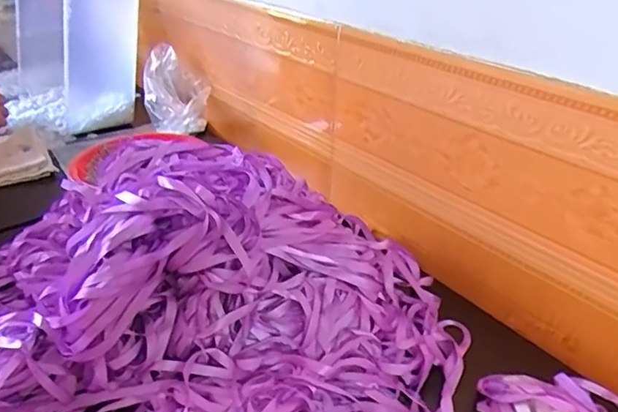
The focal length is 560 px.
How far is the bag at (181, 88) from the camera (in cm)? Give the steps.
Edges: (166, 43), (166, 131)
True size ≈ 16.8 cm
Size in pixels = 131 - 43 = 88 px
Depth = focal length · true size / size in pixels = 560 · 16.8 / 88 = 106.9 cm
